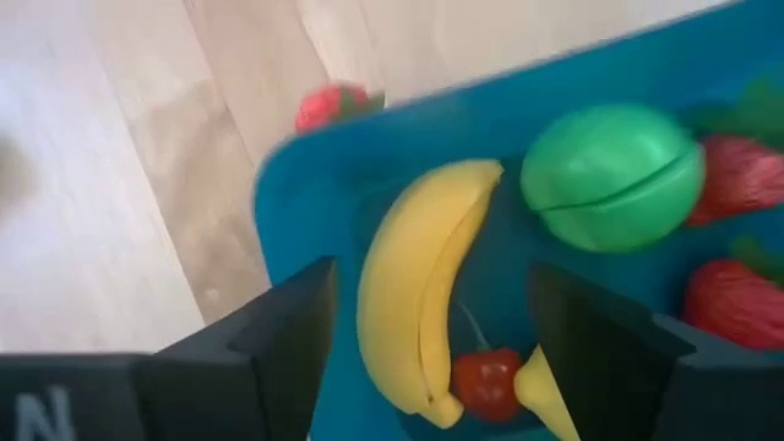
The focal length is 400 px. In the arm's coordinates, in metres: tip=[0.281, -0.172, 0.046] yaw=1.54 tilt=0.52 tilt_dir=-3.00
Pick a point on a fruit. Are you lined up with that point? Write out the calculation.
Fruit: at (610, 177)
Where the gripper would land: (429, 283)
Error right in the image ≈ 0.055 m
Error up in the image ≈ 0.032 m
Image right, in the arm's axes = (cos(yaw), sin(yaw)) = (cos(1.54), sin(1.54)) = (0.031, 1.000)
Image up, in the arm's axes = (-sin(yaw), cos(yaw)) = (-1.000, 0.031)
Move = error right × image right + error up × image up = 0.055 × (0.031, 1.000) + 0.032 × (-1.000, 0.031) = (-0.030, 0.056) m
New position = tip + move = (0.281, -0.172) + (-0.030, 0.056) = (0.251, -0.116) m
Distance to move = √((-0.030)² + 0.056²) = 0.064 m
Lined up (within 0.02 m)? 0.064 ≥ 0.02, so no
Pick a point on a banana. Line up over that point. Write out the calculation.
Banana: at (434, 218)
Where the gripper would land: (429, 283)
Error right in the image ≈ 0.002 m
Error up in the image ≈ 0.020 m
Image right, in the arm's axes = (cos(yaw), sin(yaw)) = (cos(1.54), sin(1.54)) = (0.031, 1.000)
Image up, in the arm's axes = (-sin(yaw), cos(yaw)) = (-1.000, 0.031)
Move = error right × image right + error up × image up = 0.002 × (0.031, 1.000) + 0.020 × (-1.000, 0.031) = (-0.020, 0.003) m
New position = tip + move = (0.281, -0.172) + (-0.020, 0.003) = (0.261, -0.169) m
Distance to move = √((-0.020)² + 0.003²) = 0.02022 m
Lined up before the move (within 0.02 m)? 0.02022 ≥ 0.02, so no
